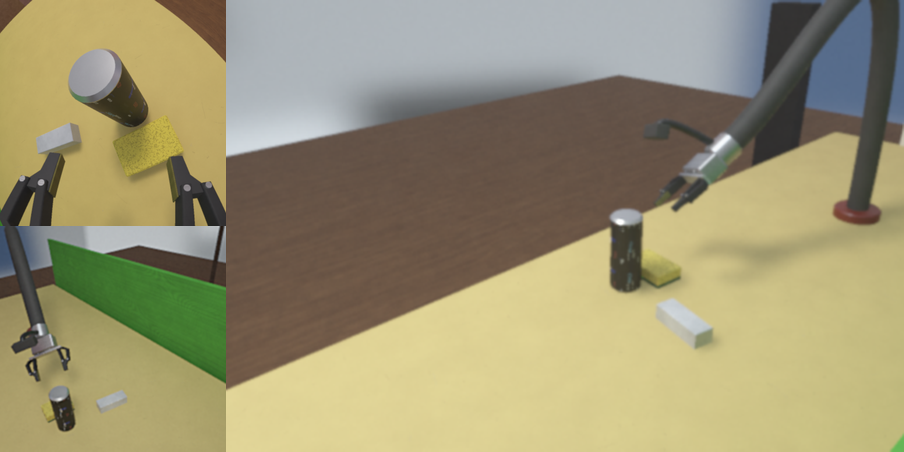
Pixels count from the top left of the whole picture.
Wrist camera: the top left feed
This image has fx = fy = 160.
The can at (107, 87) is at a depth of 12 centimeters.
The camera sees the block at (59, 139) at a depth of 26 centimeters.
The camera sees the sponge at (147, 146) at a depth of 20 centimeters.
